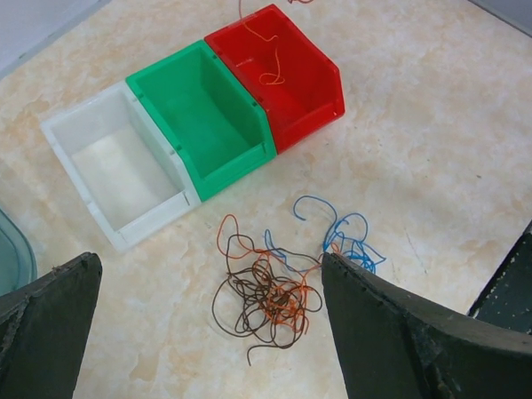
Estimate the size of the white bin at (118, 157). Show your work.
True span ≈ 18.3 cm
Edge pixels: (83, 102), (161, 227)
Span in pixels = √((161 - 83)² + (227 - 102)²) = 147 px
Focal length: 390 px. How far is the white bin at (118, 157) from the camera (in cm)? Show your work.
Distance from the camera = focal length × true span / span in pixels = 390 × 18.3 / 147 = 48.6 cm
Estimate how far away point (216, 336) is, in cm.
46.0
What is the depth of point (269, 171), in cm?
53.5
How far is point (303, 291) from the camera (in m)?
0.477
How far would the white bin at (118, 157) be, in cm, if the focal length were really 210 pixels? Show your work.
Distance from the camera = focal length × true span / span in pixels = 210 × 18.3 / 147 = 26.1 cm
